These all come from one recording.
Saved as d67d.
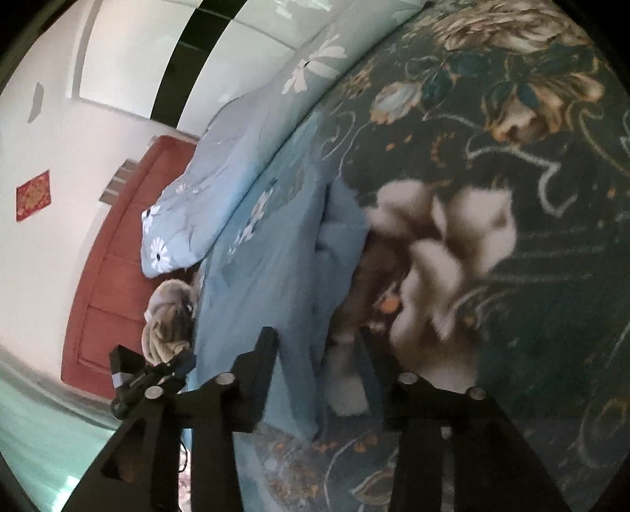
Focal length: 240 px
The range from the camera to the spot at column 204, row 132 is 1218 mm.
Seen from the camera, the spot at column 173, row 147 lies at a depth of 1348 mm.
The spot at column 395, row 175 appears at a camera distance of 160 mm.
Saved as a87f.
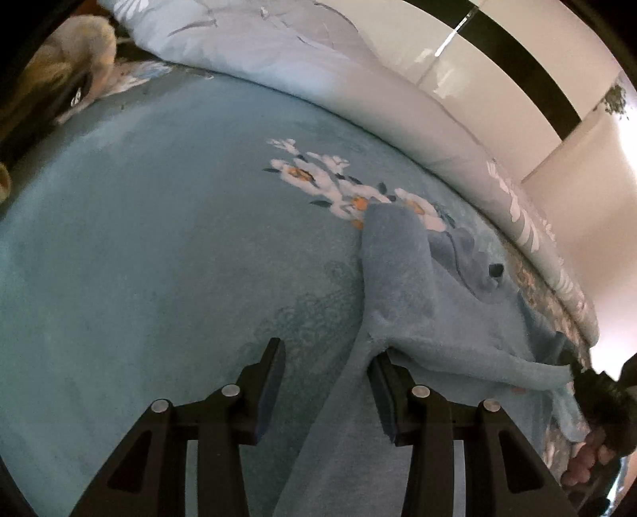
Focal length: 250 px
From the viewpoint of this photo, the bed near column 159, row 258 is 119 mm away.
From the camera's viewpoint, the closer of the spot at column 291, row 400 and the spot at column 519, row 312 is the spot at column 291, row 400.
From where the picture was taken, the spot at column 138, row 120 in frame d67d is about 1323 mm away.
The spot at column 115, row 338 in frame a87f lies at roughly 88 mm from the camera.
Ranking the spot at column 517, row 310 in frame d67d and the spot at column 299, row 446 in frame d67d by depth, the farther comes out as the spot at column 299, row 446 in frame d67d.
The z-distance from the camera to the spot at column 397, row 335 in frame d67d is 123 mm.
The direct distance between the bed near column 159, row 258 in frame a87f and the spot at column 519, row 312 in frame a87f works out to 378 mm.
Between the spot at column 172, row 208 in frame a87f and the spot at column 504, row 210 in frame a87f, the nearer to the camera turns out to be the spot at column 172, row 208 in frame a87f.
